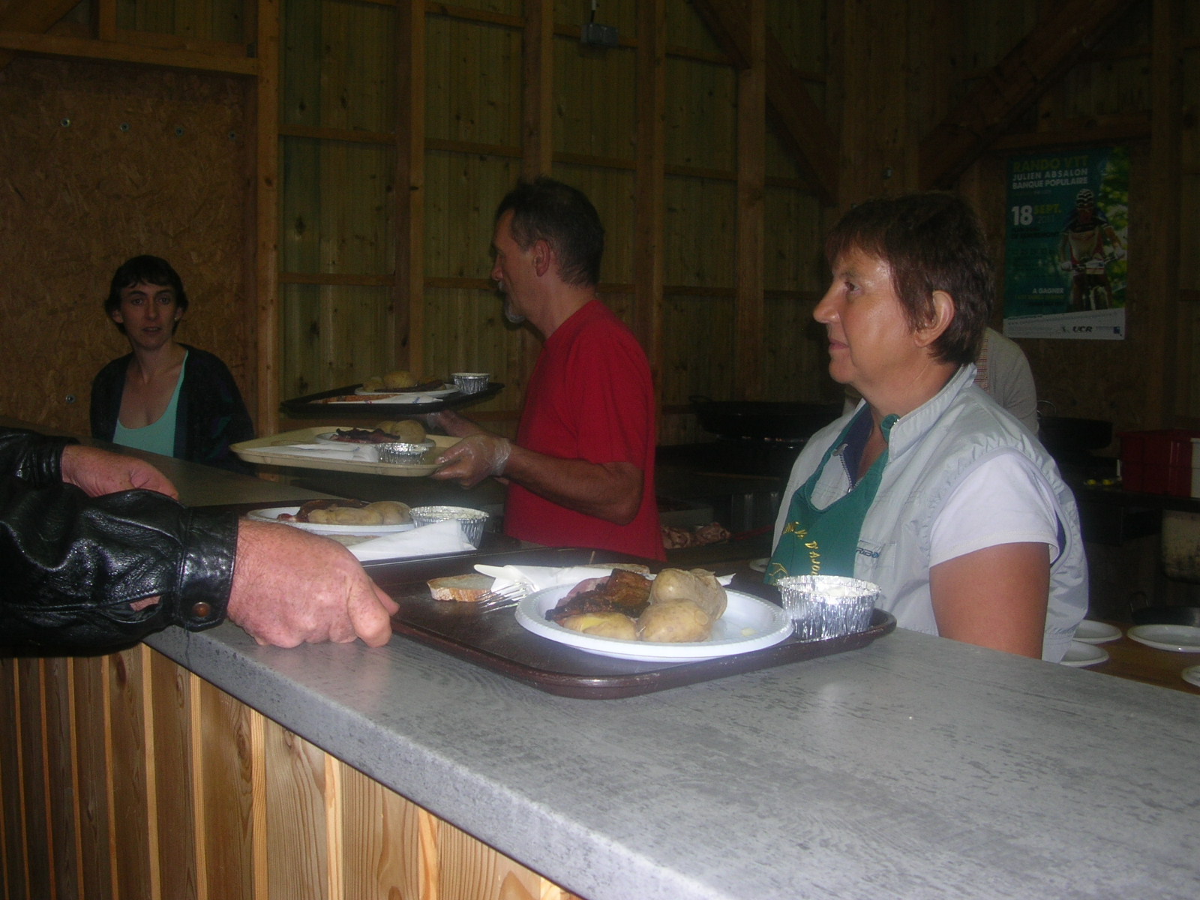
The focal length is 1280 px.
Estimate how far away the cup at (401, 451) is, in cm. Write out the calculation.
Endpoints: (374, 446), (434, 446)
True size: about 9.5 cm
Apparent size = 434 - 374 = 60 px
Distance = focal length * true size / apparent size = 1280 * 9.5 / 60 = 202.7 cm
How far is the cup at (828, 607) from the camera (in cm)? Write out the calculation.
Endpoints: (780, 593), (879, 593)
True size: about 8.2 cm
Apparent size = 879 - 780 = 99 px
Distance = focal length * true size / apparent size = 1280 * 8.2 / 99 = 106.0 cm
